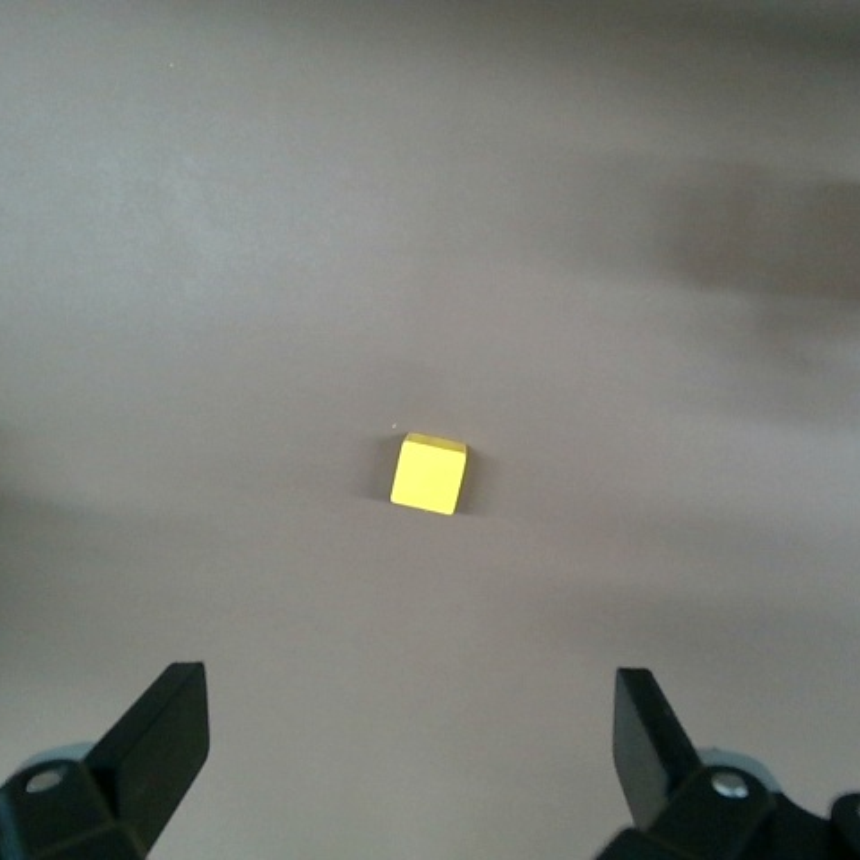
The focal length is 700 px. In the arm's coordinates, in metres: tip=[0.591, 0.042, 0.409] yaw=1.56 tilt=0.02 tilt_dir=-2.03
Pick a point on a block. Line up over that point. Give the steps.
Block: pixel (425, 475)
Spot straight below the gripper: (454, 461)
Gap right in the picture: about -0.023 m
Gap up in the picture: about -0.010 m
Picture right, in the arm's axes = (cos(yaw), sin(yaw)) = (cos(1.56), sin(1.56)) = (0.011, 1.000)
Picture up, in the arm's axes = (-sin(yaw), cos(yaw)) = (-1.000, 0.011)
Move = gap right * picture right + gap up * picture up = -0.023 * (0.011, 1.000) + (-0.010) * (-1.000, 0.011) = (0.010, -0.023) m
New position = tip + move = (0.591, 0.042) + (0.010, -0.023) = (0.601, 0.019) m
Distance to move = sqrt(0.010^2 + (-0.023)^2) = 0.025 m
Already lined up (within 0.02 m)? 0.025 >= 0.02, so no
